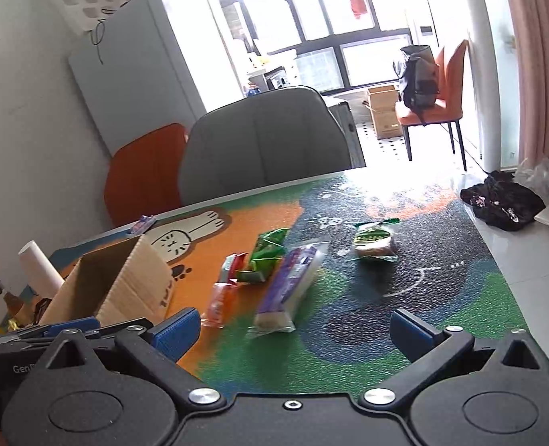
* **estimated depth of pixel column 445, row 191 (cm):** 42
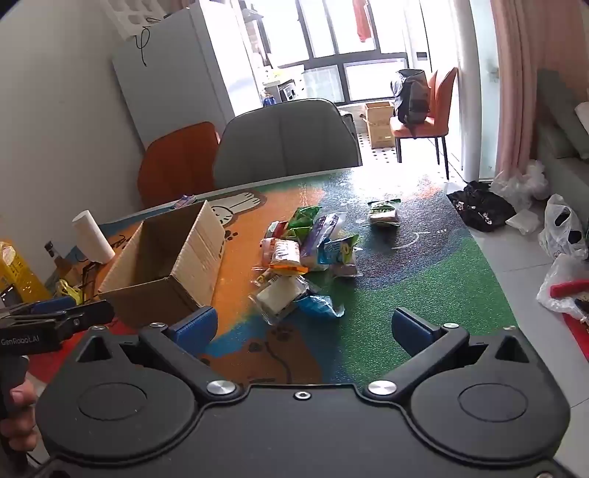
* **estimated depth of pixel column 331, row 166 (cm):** 82
